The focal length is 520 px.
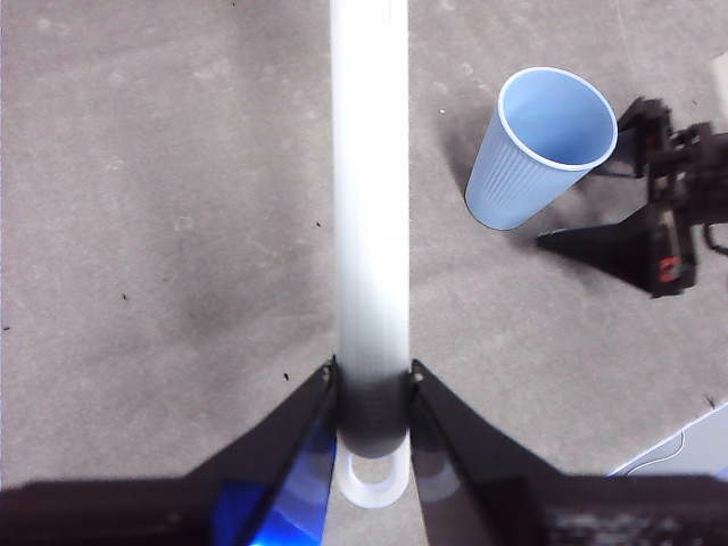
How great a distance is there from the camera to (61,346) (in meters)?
0.339

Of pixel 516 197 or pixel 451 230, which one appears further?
pixel 451 230

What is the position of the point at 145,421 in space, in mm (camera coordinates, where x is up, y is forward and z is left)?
(-93, 328, 143)

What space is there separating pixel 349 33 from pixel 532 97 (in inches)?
11.72

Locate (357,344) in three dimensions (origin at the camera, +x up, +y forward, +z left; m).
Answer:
(-0.016, 0.116, 0.003)

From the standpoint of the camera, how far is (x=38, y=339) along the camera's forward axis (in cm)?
33.8

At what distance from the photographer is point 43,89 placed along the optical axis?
417mm

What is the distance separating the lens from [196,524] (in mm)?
52

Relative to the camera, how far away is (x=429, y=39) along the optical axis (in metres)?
0.511

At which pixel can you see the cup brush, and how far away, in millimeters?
(370,193), 112 millimeters

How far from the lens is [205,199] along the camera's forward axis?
1.309 ft

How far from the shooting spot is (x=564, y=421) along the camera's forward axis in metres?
0.373

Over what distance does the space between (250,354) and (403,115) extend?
0.274 m

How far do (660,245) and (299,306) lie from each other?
9.65 inches

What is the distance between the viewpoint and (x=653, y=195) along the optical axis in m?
0.351

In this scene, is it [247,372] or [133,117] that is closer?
[247,372]

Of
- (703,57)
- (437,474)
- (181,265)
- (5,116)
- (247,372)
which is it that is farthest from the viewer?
(703,57)

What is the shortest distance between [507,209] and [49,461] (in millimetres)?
346
